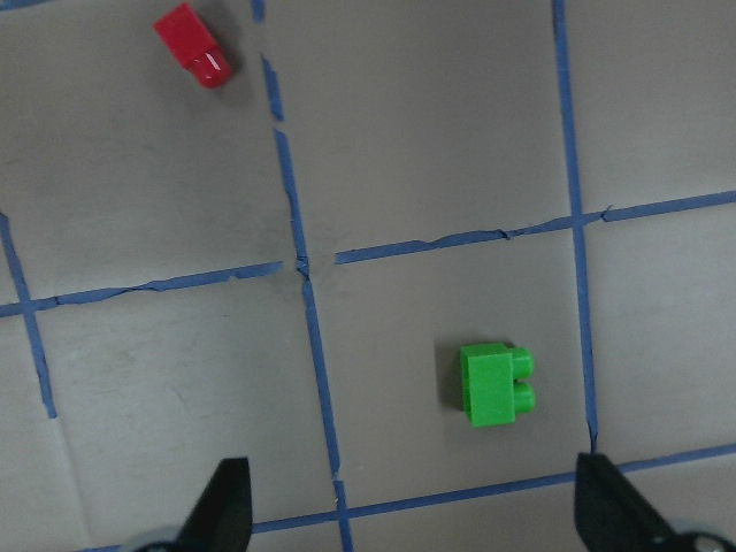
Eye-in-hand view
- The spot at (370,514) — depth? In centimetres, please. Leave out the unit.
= 50.3
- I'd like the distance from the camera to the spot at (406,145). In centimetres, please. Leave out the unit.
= 44.3
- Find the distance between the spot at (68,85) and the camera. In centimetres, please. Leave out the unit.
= 42.5
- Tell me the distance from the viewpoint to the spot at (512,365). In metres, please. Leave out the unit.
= 0.449
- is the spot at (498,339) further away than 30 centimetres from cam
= yes
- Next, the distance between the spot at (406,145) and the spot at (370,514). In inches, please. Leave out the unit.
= 13.4
